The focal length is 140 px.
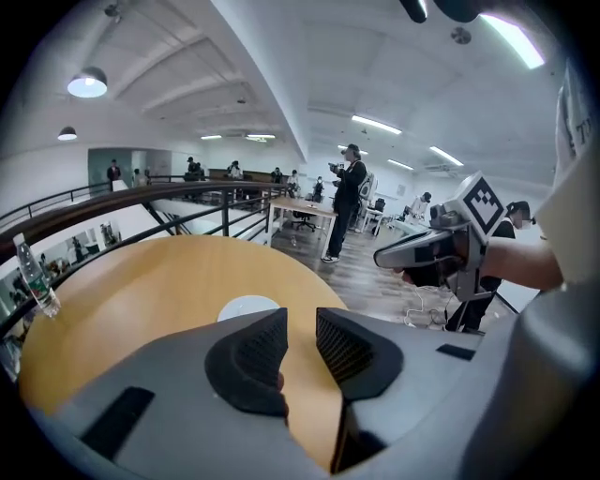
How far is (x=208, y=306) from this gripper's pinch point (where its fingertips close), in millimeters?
333

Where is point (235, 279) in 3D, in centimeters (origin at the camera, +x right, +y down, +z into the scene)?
(-20.5, 13.1, 41.6)

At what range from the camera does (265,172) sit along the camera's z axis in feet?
20.222

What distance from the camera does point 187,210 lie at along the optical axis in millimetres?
4089

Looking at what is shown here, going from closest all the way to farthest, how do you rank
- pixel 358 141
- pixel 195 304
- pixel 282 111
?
1. pixel 195 304
2. pixel 282 111
3. pixel 358 141

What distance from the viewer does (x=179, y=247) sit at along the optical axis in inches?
19.68

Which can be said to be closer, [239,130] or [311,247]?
[311,247]

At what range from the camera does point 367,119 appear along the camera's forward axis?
2.607 metres

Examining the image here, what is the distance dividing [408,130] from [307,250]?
5196 mm

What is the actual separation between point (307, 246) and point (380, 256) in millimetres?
2507

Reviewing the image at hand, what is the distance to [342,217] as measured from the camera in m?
2.058

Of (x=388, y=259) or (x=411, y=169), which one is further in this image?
(x=411, y=169)

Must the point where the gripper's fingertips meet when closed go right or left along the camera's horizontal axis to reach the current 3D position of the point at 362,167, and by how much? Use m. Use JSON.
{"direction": "right", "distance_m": 0.875}

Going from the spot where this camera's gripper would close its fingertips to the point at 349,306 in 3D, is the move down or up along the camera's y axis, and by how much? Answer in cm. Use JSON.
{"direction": "down", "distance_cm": 68.3}

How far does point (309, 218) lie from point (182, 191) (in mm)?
3313

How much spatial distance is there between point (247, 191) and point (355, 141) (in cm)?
520.2

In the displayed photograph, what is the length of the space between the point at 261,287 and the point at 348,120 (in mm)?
5782

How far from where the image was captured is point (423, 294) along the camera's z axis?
1.684 metres

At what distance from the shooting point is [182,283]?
0.341 meters

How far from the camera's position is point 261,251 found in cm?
61.2

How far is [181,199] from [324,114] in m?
6.089

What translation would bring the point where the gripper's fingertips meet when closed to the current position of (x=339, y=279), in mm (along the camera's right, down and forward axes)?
(527, 510, 1736)

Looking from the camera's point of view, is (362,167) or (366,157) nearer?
(362,167)

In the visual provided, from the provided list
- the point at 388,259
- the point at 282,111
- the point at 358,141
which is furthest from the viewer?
the point at 358,141

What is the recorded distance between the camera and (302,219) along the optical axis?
3.947 m

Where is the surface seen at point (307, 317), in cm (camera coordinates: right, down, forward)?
(1.9, 20.7, 34.2)

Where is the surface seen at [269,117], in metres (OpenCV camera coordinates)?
(-1.200, -4.693, 4.416)
